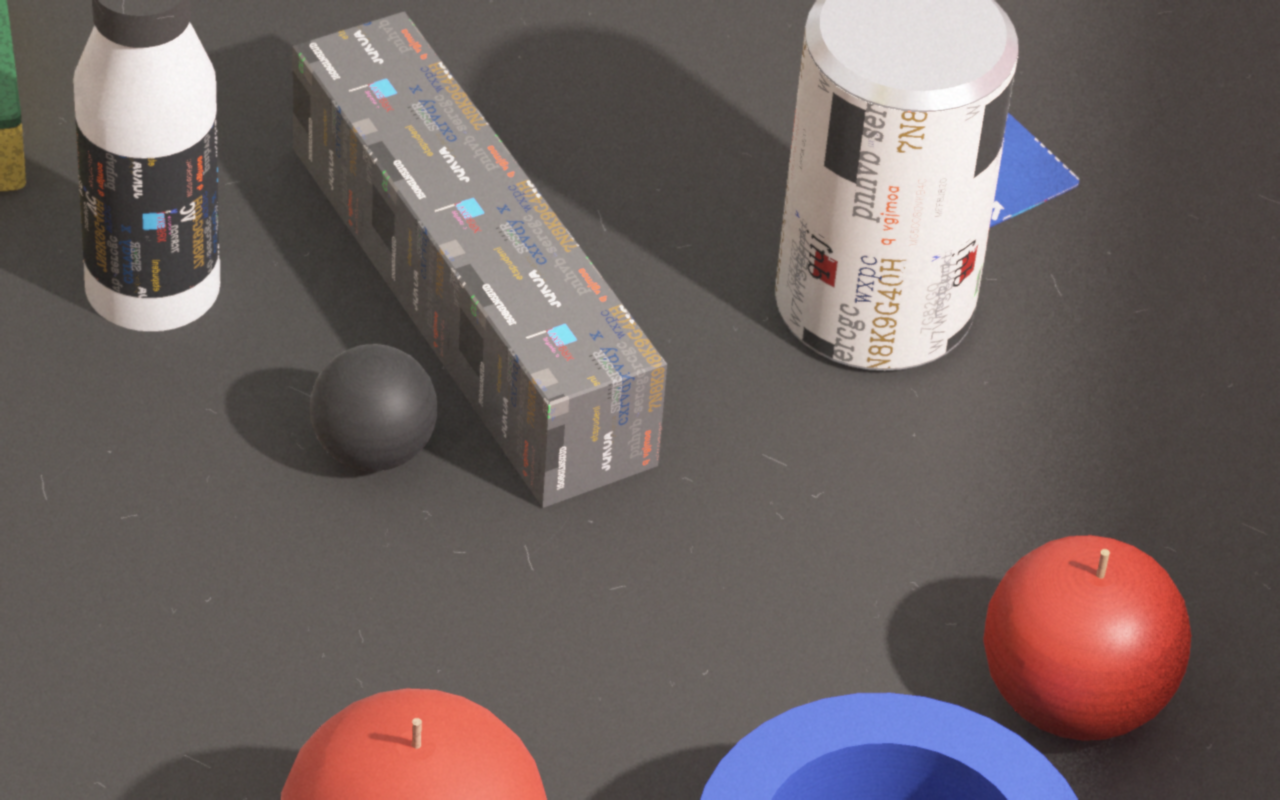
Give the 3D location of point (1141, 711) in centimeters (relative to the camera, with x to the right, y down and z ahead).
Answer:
(14.7, 9.2, 120.8)

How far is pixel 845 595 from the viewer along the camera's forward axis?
126.9 centimetres

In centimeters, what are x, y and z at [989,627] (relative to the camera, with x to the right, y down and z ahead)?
(10.4, 6.7, 121.9)

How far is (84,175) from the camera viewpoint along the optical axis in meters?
1.294

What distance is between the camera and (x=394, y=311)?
134.2 centimetres

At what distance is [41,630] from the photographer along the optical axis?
124.0 centimetres

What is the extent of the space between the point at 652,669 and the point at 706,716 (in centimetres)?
2.4

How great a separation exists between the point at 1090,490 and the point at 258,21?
346 millimetres

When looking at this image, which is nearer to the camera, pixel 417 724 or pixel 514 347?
pixel 417 724

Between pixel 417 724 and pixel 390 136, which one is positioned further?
pixel 390 136

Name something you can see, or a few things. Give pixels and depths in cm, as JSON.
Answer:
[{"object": "can", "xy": [893, 176], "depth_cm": 126.9}, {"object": "ball", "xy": [373, 407], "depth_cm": 126.4}]

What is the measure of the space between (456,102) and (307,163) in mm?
68

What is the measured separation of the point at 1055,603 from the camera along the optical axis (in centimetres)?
120.1

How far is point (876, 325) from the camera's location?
1316mm

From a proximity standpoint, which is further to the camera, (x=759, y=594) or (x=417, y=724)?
(x=759, y=594)

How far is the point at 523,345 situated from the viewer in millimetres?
1268

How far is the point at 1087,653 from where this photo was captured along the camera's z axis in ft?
3.922

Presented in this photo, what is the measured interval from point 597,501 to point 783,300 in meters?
0.101
